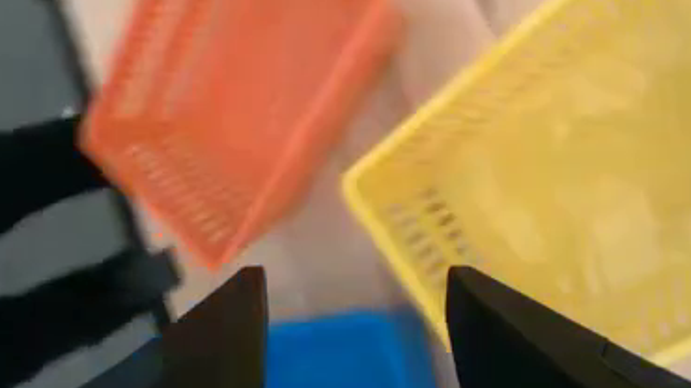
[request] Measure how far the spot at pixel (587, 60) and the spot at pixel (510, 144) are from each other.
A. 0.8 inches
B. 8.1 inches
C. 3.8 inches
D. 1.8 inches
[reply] D
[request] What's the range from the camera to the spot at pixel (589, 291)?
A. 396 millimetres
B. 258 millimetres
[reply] B
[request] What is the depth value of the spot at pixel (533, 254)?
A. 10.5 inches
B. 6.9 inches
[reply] A
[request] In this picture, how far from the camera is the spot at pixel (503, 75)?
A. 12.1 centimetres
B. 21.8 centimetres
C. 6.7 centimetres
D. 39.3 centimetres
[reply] B
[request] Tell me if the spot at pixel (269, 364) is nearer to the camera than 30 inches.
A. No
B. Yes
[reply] B
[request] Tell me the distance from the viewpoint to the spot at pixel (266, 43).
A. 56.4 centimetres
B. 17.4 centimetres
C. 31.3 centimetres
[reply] C
